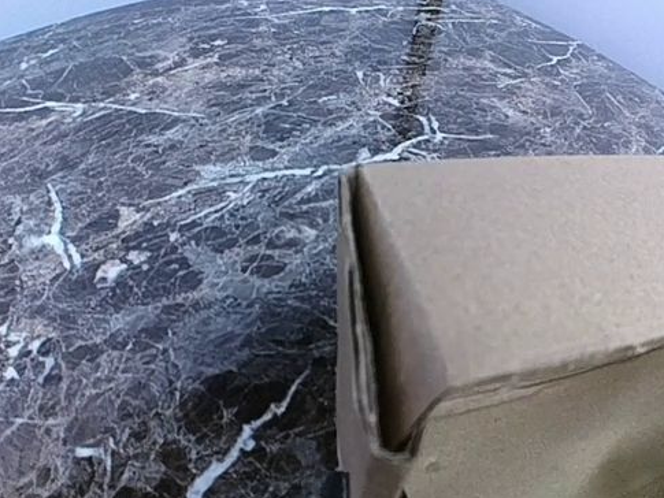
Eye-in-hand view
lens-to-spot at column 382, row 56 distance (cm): 38.0
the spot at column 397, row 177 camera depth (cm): 7.7
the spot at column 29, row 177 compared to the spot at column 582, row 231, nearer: spot at column 582, row 231
